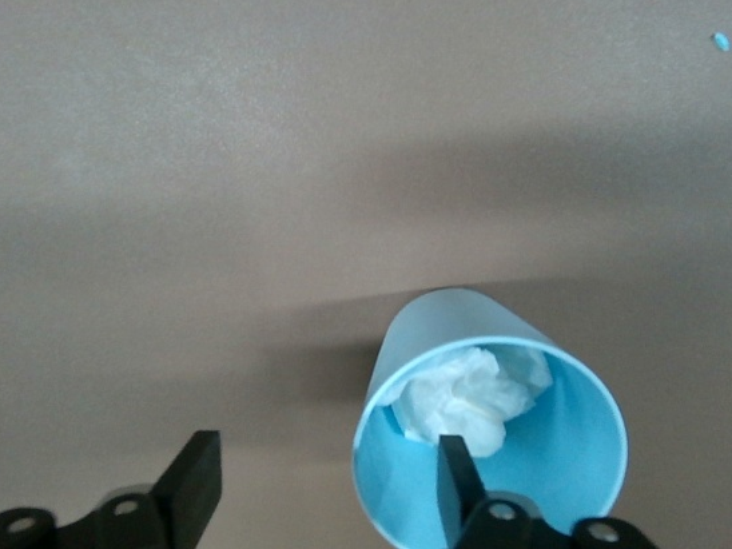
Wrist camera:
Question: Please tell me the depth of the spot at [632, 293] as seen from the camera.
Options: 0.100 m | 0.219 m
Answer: 0.219 m

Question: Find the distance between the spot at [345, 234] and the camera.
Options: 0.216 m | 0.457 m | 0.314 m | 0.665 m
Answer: 0.216 m

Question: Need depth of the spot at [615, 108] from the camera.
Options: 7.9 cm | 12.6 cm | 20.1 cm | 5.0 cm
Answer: 20.1 cm

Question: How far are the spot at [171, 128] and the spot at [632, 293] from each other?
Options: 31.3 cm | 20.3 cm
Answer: 20.3 cm

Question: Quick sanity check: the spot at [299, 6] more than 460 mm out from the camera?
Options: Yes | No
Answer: No

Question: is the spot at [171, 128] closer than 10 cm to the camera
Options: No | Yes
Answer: No

